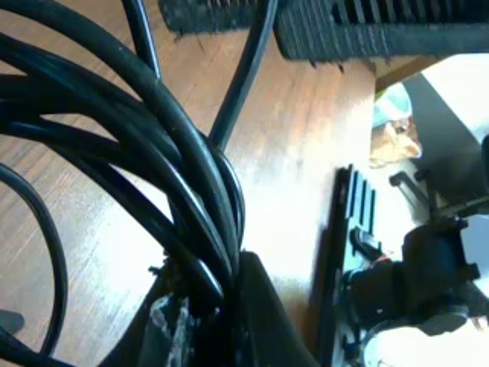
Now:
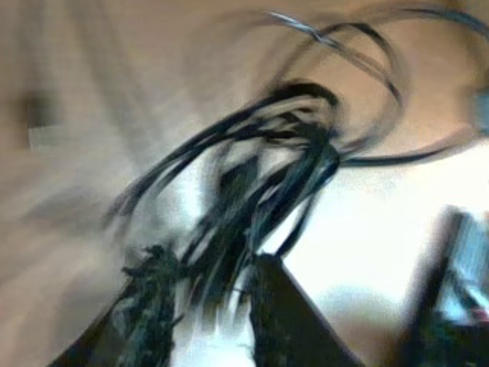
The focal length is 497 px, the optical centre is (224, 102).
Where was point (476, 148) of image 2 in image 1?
[344, 107]
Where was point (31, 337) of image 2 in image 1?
out of view
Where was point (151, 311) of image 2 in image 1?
on the gripper
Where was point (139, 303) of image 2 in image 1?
on the gripper
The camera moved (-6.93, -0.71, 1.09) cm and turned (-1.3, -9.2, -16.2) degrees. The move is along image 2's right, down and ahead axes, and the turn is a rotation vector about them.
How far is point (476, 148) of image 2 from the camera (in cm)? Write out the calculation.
In image 1: (344, 107)
Lens distortion: small
With the camera's turn undone = (344, 107) rotated by (1.3, 9.2, 16.2) degrees = (426, 142)
Parallax in x = 426 - 476 = -50 px
Pixels from centre = 426 - 224 = 202 px
Depth = (focal length · move right - pixels from centre · move ahead) / parallax = (497 · (-6.93) - 202 · 1.09) / (-50) = (-3444.21 - 220.18) / (-50) = -3664.39 / (-50) = 73.3 cm
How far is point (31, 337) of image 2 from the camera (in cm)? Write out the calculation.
In image 1: out of view, so can't triangulate
Estimated depth ≈ 26.3 cm
